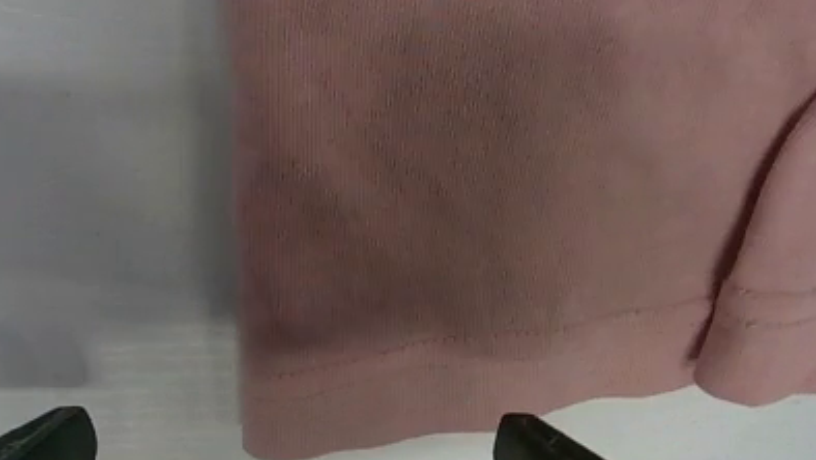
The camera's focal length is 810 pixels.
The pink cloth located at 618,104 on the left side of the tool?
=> no
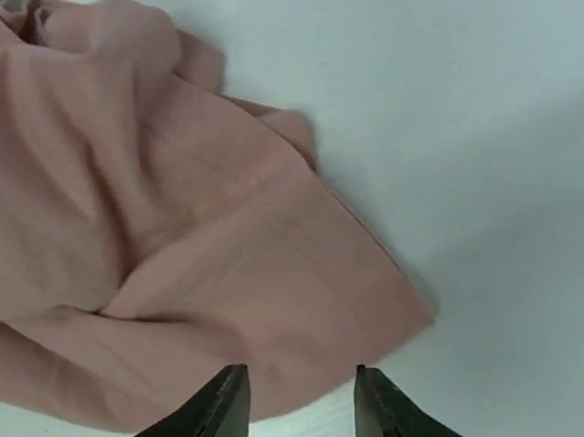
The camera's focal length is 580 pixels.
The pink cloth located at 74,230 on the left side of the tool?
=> yes
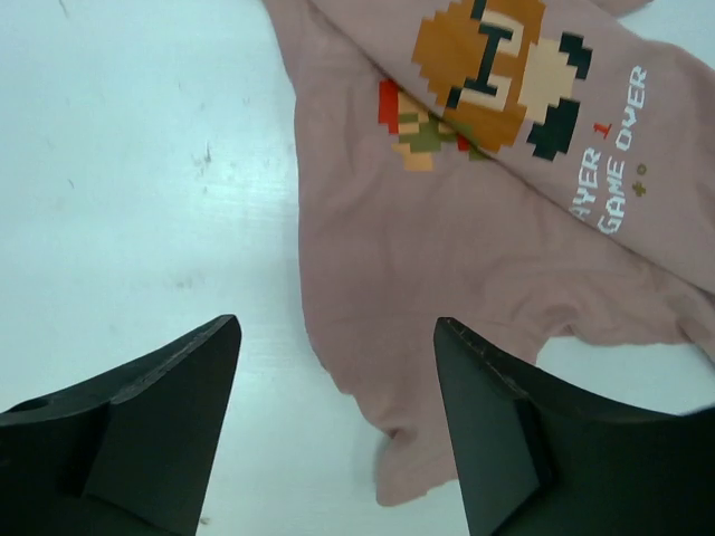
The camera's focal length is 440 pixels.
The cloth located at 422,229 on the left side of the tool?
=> no
